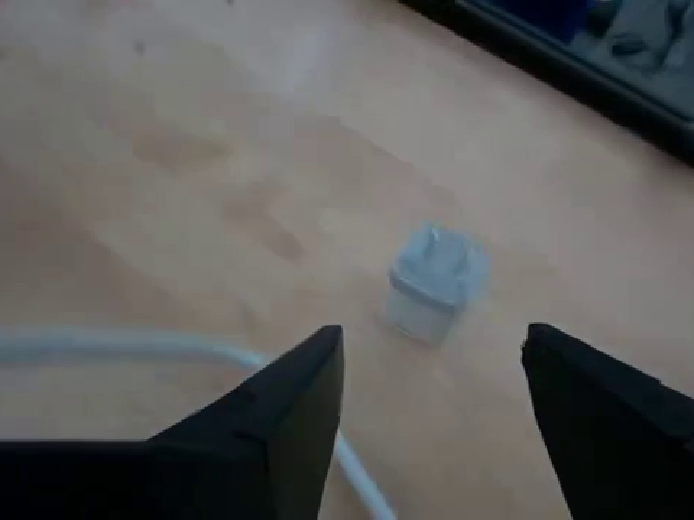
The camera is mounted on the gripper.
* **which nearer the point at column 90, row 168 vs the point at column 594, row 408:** The point at column 594, row 408.
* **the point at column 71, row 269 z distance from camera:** 0.203 metres.
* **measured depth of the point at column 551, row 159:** 0.254 metres.
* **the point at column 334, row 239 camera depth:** 0.218 metres.
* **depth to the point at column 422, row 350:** 0.190 metres.
